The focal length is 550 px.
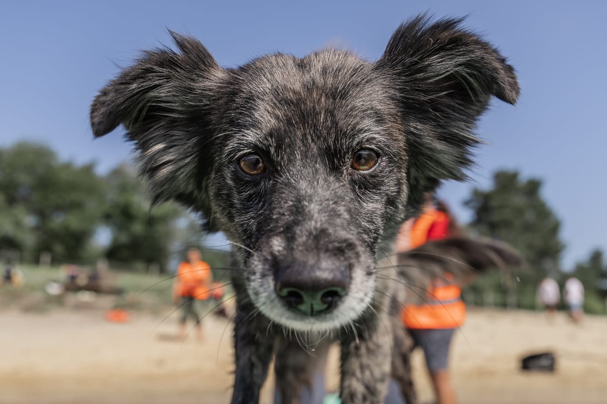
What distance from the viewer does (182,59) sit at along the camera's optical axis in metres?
3.75

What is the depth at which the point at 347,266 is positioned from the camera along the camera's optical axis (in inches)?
104

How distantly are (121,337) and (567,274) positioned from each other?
63.0 m

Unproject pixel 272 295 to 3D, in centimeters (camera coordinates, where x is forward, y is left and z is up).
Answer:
(267, 15, -45)

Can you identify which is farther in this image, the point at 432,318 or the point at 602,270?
the point at 602,270

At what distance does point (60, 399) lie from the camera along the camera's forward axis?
820 centimetres

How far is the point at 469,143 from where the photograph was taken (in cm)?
361

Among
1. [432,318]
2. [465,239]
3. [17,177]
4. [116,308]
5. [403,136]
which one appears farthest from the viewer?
[17,177]

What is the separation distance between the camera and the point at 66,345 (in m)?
13.0

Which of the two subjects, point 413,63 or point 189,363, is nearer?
point 413,63

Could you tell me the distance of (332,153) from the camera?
3050 mm

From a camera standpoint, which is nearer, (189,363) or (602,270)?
(189,363)

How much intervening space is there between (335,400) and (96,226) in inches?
2553

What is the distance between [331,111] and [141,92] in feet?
4.20

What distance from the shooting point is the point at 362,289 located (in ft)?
9.14

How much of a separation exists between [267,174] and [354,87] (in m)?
0.78

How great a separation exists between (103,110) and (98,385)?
25.0ft

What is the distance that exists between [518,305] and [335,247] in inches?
1750

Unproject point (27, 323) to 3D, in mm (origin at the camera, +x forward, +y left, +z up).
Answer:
(16855, 8460, -3716)

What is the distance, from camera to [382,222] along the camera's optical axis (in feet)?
10.6

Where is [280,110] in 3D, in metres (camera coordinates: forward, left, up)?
(3.21, 0.14, 0.53)

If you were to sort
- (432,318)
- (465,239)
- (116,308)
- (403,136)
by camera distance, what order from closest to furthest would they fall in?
(403,136) → (465,239) → (432,318) → (116,308)

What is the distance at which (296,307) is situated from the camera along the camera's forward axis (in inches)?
103
